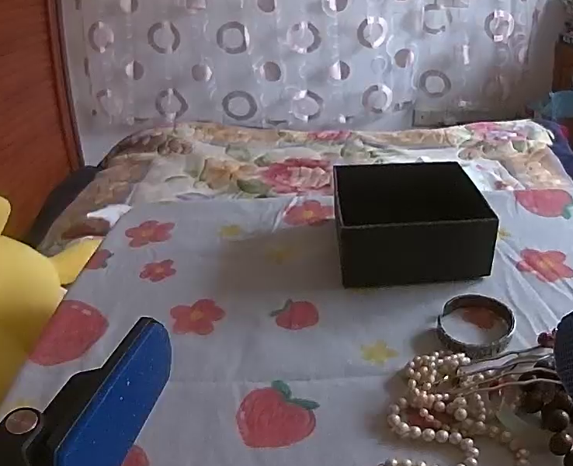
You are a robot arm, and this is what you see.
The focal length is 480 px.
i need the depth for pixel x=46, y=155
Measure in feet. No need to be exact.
4 ft or so.
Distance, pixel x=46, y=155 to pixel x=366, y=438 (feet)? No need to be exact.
Best guess: 4 ft.
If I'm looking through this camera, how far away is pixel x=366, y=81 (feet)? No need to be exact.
The depth is 7 ft.
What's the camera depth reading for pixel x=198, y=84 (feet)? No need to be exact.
About 7 ft from the camera.
